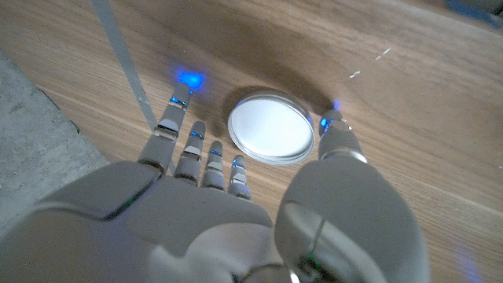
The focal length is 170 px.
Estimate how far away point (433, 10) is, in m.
0.082
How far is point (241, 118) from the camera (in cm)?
16.4
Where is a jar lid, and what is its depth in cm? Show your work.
Pixel: (270, 128)
Edges: (234, 108), (312, 150)
Apparent span = √((312 − 234)² + (150 − 108)²) = 89 px
Real span ≈ 8.1 cm
Depth = focal length × real span / apparent span = 170 × 8.1 / 89 = 15.5 cm
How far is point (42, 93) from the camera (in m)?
0.290
